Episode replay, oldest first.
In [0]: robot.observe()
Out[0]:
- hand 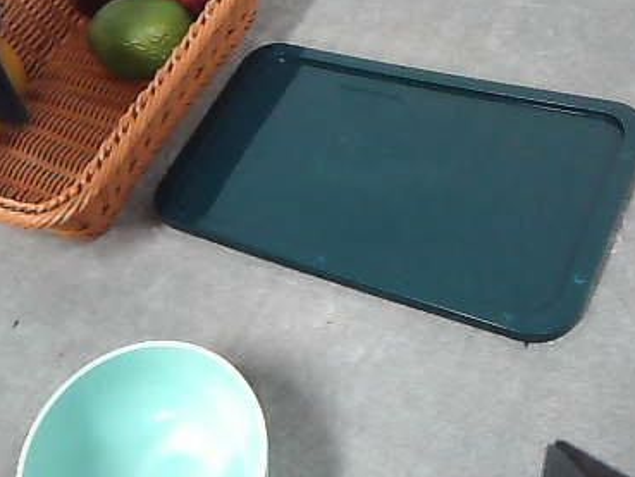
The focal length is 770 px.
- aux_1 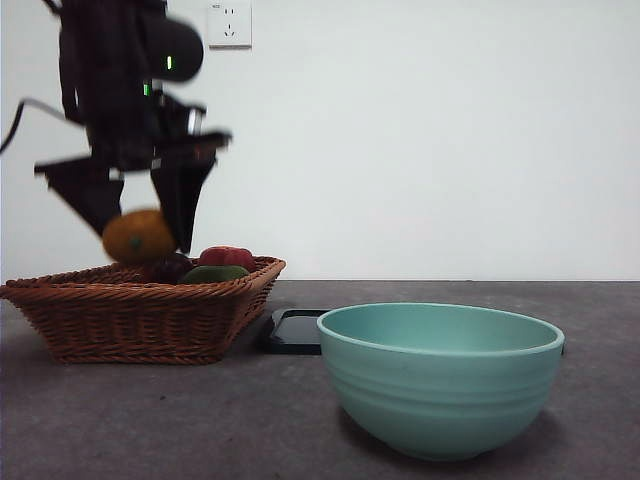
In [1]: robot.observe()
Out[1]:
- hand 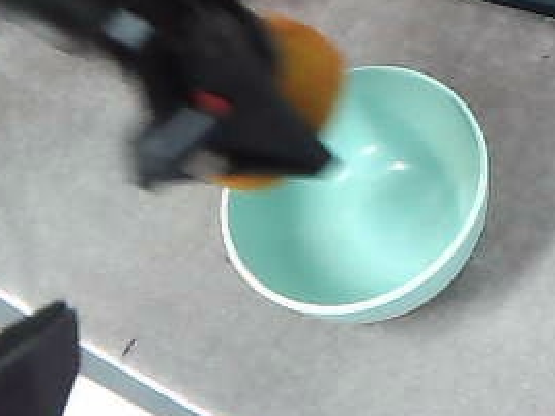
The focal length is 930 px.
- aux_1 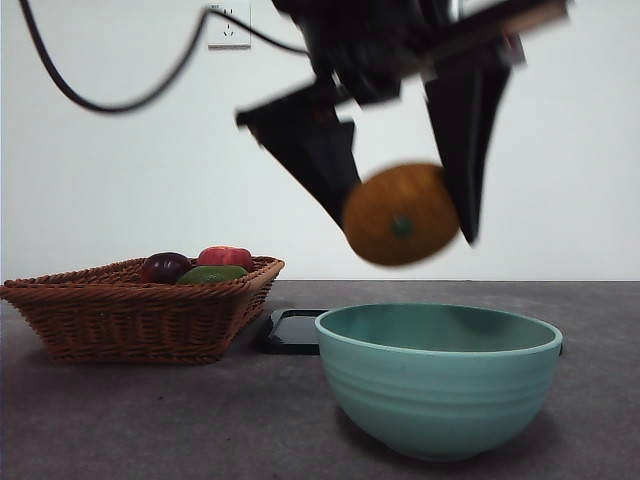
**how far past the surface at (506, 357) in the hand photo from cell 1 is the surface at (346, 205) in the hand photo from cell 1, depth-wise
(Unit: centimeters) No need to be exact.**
6 centimeters

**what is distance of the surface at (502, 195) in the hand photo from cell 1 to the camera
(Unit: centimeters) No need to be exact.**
43 centimeters

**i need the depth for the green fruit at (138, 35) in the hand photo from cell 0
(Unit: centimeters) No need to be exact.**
52 centimeters

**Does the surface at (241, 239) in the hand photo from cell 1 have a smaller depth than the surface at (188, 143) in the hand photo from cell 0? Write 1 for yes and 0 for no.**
1

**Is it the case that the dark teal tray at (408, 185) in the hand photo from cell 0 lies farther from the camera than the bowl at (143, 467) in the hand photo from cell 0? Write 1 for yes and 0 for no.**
1

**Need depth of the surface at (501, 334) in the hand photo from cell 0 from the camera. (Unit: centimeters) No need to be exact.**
41 centimeters

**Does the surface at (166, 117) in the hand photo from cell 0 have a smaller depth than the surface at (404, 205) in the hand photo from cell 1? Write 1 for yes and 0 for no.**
0

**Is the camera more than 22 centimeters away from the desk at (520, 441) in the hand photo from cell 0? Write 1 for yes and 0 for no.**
1

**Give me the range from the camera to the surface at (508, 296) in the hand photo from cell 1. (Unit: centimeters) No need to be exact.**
41 centimeters

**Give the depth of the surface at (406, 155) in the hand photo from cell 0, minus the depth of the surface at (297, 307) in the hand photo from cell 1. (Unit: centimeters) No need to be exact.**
10 centimeters

